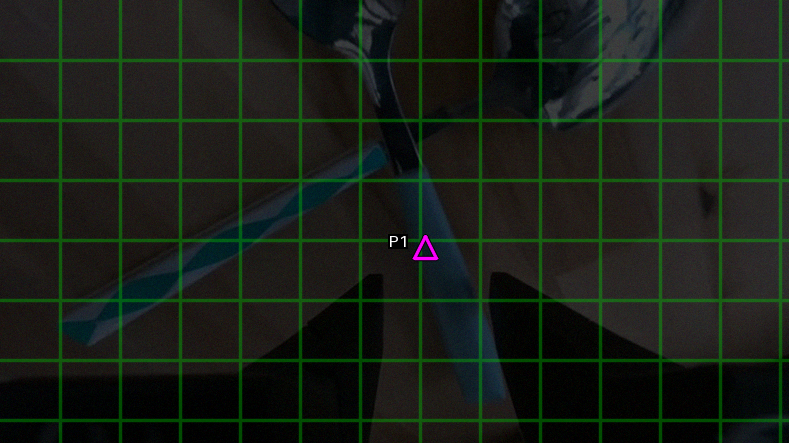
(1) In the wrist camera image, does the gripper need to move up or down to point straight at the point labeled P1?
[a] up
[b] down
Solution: a
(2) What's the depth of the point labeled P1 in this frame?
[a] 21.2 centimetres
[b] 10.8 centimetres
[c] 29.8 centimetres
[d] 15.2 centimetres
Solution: b
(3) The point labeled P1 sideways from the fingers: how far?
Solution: 0.4 centimetres left
